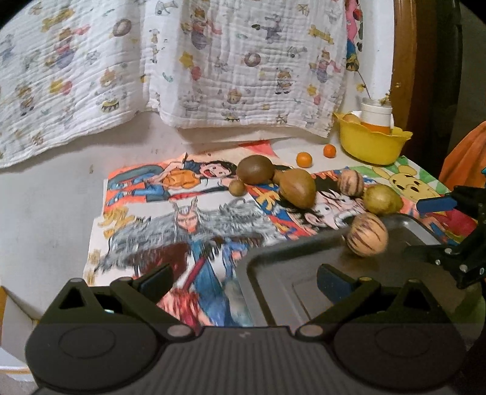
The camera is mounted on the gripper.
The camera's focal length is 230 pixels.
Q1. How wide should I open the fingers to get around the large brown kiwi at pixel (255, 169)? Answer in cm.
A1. 7 cm

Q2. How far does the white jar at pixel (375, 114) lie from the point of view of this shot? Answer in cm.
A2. 45 cm

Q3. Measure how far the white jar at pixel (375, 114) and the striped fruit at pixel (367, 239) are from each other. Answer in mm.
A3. 384 mm

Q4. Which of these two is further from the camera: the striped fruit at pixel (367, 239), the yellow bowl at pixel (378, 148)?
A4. The yellow bowl

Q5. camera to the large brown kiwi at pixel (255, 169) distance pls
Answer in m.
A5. 0.39 m

